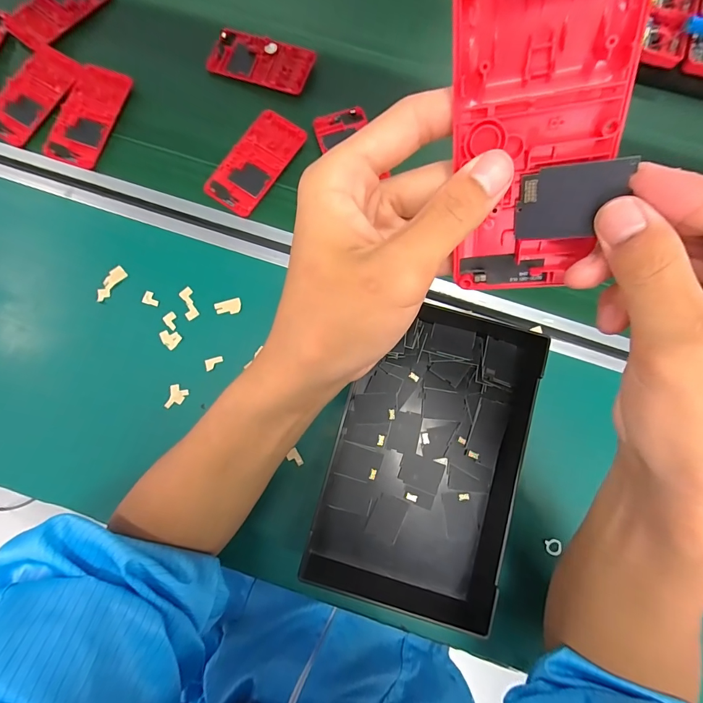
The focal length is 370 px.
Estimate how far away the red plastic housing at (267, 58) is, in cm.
43.9
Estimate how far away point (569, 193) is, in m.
0.15
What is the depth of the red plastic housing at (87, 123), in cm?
42.6
